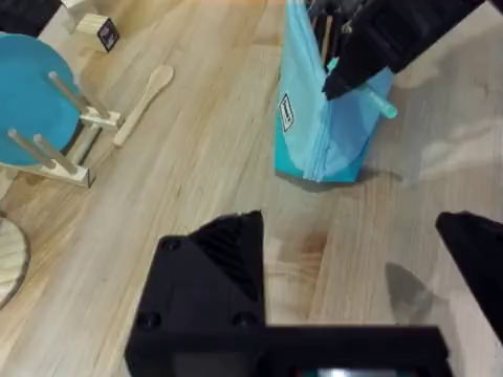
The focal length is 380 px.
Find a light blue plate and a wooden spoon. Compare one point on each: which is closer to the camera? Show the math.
Light blue plate: at (8, 98), depth ≈ 33.0 cm
Wooden spoon: at (161, 74), depth ≈ 43.1 cm
Compare the depths: 33.0 < 43.1
Answer: light blue plate
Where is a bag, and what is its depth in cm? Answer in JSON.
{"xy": [325, 129], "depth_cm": 29.1}
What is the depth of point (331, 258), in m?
0.326
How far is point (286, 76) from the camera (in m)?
0.338
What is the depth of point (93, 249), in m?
0.349
